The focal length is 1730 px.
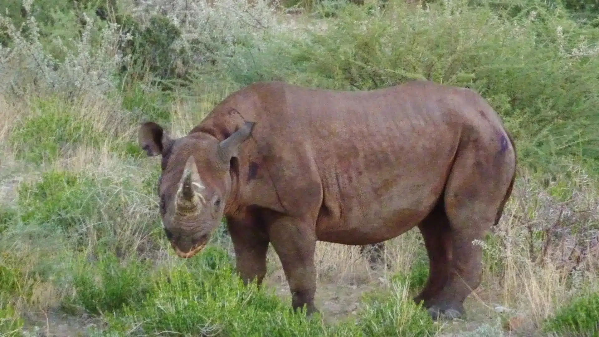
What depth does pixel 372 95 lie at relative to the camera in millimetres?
12242

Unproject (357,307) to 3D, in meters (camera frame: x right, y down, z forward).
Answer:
(0.44, 1.07, 13.34)

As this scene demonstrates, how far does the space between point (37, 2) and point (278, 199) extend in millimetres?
16123

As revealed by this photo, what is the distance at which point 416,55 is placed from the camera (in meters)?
17.9

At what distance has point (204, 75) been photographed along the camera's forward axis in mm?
23141

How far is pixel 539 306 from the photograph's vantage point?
1179 cm

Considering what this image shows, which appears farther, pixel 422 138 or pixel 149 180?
pixel 149 180

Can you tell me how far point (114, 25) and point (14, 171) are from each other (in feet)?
17.6

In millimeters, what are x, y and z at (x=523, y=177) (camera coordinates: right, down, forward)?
(2233, 92, 17219)

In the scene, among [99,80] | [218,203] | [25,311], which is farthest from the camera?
[99,80]

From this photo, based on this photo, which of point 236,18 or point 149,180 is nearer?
point 149,180

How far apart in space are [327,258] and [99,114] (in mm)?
6677

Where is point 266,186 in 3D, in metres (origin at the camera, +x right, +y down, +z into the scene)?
(-0.21, 0.12, 11.05)

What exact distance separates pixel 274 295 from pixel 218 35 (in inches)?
561

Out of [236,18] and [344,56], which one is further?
[236,18]

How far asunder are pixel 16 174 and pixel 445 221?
6646mm

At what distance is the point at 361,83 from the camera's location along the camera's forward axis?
18.2m

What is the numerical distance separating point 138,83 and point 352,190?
13288 mm

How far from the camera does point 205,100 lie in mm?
21047

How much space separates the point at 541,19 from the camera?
23641mm

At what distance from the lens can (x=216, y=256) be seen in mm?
14094

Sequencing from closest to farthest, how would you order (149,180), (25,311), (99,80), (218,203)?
1. (218,203)
2. (25,311)
3. (149,180)
4. (99,80)

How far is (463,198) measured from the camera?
12.1 m
